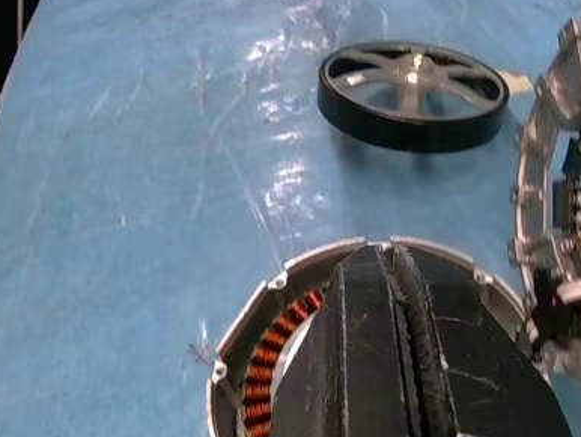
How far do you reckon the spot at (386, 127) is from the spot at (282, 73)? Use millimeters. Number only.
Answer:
104
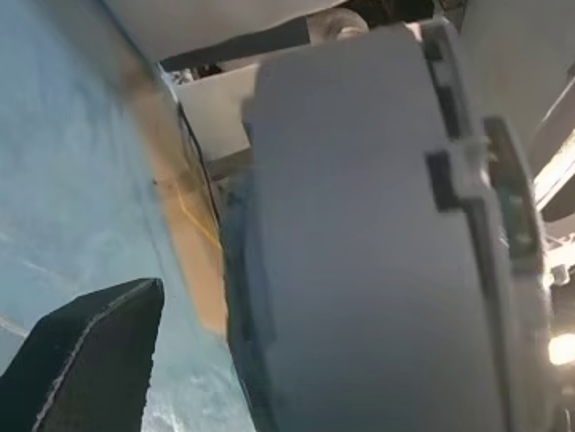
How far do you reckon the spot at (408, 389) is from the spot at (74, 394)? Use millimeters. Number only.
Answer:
39
